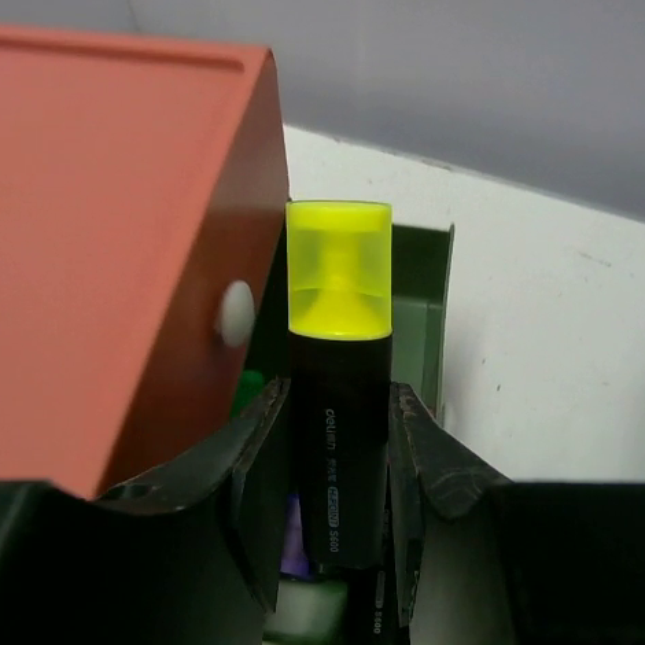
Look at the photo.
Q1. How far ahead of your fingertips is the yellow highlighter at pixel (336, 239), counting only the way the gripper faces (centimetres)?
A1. 1.4 centimetres

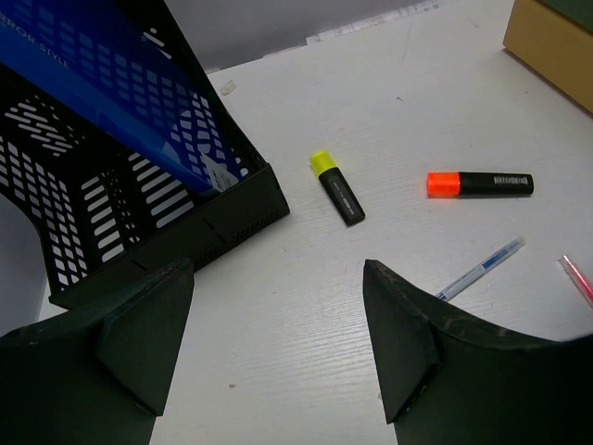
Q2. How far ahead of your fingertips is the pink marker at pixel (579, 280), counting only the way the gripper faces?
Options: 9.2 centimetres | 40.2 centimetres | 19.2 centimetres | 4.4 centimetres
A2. 9.2 centimetres

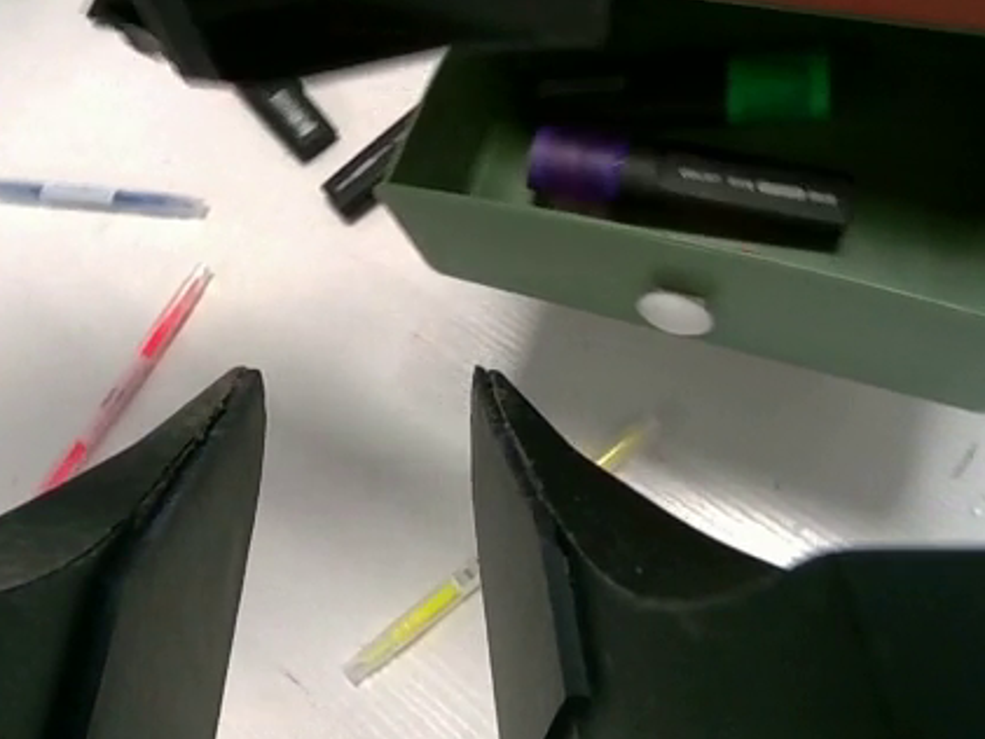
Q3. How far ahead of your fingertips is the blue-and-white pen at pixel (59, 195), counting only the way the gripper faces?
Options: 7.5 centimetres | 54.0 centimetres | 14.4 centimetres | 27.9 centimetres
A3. 27.9 centimetres

